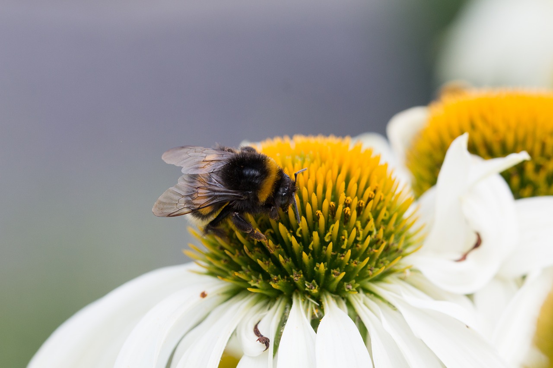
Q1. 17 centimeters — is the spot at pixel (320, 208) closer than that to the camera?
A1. Yes.

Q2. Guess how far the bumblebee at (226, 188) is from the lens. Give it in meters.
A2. 0.104 meters.

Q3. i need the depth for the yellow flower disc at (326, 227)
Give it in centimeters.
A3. 10.8 centimeters.

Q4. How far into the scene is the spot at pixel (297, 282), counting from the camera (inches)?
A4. 4.1 inches.

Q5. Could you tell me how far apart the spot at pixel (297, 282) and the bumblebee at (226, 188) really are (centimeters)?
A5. 1.6 centimeters.

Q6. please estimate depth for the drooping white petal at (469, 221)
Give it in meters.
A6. 0.117 meters.

